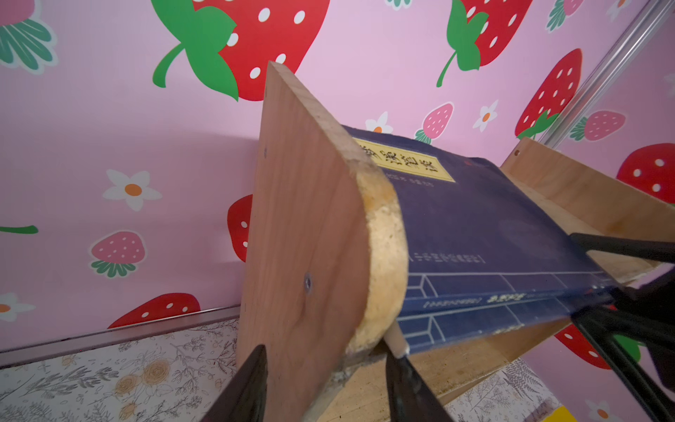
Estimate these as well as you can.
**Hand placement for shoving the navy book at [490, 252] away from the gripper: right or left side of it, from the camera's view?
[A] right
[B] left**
B

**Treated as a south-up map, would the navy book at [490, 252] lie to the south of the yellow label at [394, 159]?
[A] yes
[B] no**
B

